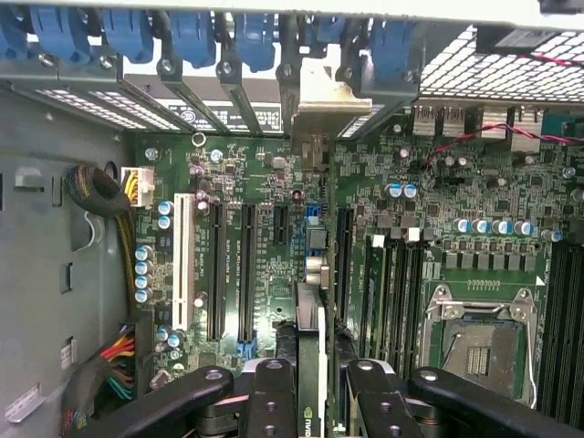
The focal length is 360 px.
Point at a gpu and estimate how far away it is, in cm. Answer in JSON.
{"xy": [311, 334], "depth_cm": 13.2}
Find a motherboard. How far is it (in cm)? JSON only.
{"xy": [274, 182], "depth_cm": 23.1}
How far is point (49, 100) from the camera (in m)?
0.145
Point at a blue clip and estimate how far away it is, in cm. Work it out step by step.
Location: (192, 32)
Opposite edges: (172, 41), (213, 36)
Span in the image = √((213 − 172)² + (41 − 36)²) = 41 px
True span ≈ 1.2 cm
Depth = focal length × true span / span in the image = 360 × 1.2 / 41 = 10.5 cm
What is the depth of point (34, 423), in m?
0.157
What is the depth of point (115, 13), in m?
0.104
